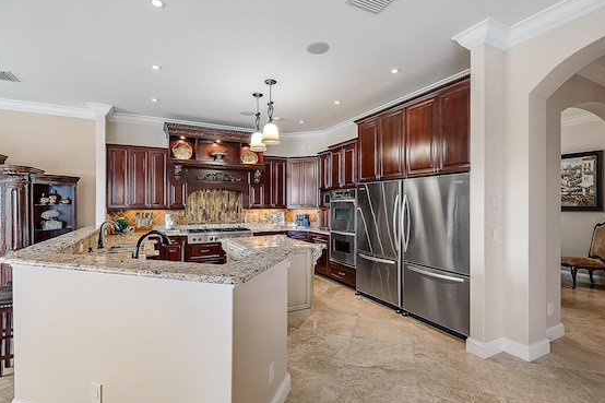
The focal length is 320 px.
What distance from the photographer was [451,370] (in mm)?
2623

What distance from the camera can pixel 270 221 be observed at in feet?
22.4

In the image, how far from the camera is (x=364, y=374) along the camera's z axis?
255cm

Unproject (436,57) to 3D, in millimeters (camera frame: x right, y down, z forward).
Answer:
(1415, -1526, 3452)

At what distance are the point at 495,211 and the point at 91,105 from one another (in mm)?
5494

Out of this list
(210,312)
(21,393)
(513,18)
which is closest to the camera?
(210,312)

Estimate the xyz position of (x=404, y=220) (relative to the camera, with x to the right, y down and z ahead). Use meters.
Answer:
(1.20, 0.22, 3.77)

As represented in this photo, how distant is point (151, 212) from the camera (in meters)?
5.62

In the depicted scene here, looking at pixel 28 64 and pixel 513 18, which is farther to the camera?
pixel 28 64

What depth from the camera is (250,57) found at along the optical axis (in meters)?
3.37

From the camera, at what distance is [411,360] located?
109 inches

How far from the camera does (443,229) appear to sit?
10.8ft

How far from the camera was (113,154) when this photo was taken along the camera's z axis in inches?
200

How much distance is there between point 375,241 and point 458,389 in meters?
2.11

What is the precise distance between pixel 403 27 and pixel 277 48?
1.18 meters

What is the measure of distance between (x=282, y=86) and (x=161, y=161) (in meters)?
2.63

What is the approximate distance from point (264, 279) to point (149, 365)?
2.41ft

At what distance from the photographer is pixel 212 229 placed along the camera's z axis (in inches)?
222

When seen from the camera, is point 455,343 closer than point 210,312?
No

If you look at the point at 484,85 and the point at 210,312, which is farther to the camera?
the point at 484,85

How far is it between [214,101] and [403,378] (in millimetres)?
4196

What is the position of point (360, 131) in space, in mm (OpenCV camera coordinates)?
(834, -999, 4611)

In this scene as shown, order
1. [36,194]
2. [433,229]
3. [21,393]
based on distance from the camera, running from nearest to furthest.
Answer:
1. [21,393]
2. [433,229]
3. [36,194]
